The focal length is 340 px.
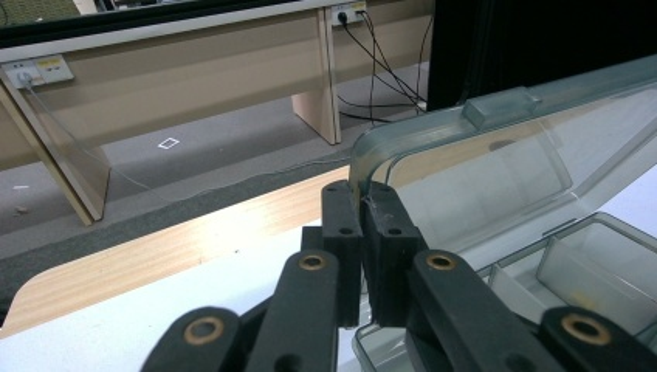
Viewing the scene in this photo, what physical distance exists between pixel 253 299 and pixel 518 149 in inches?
7.96

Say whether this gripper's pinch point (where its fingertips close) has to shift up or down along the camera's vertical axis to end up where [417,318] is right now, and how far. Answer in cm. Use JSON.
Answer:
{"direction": "down", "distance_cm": 2.2}

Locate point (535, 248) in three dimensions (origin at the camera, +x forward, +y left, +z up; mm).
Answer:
(220, -137, -41)

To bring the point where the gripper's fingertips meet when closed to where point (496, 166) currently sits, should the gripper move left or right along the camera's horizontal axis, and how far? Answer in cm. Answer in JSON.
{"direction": "right", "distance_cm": 7.7}

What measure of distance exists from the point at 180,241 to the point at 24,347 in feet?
0.46

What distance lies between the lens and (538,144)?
6.76 inches

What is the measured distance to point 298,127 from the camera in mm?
2051

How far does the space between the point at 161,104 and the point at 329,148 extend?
824mm

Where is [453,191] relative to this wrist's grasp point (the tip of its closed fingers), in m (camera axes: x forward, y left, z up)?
(0.058, -0.054, 0.005)

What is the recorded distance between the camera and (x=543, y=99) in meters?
0.12

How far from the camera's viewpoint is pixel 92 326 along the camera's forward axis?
247 millimetres

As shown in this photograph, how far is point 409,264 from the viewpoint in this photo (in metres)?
0.08

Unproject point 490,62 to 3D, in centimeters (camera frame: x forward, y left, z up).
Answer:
(128.3, -62.3, 47.5)

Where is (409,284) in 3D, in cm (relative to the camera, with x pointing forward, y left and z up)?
(7.6, -1.9, -2.2)

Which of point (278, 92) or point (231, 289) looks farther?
point (278, 92)

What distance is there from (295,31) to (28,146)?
111.8 centimetres

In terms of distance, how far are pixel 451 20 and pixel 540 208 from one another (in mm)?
1268

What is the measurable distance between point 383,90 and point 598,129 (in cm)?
221.6

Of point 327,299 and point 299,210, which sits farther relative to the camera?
point 299,210

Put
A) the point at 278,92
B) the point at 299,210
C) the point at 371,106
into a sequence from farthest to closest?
1. the point at 371,106
2. the point at 278,92
3. the point at 299,210

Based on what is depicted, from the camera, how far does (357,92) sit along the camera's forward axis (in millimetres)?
2342

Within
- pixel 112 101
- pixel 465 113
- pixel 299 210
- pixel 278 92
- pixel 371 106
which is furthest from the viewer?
pixel 371 106

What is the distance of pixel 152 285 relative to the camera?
274mm

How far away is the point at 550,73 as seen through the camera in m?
1.18

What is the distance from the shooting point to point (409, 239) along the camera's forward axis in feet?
0.26

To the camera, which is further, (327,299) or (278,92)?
(278,92)

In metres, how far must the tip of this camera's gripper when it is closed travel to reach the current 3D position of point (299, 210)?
0.26
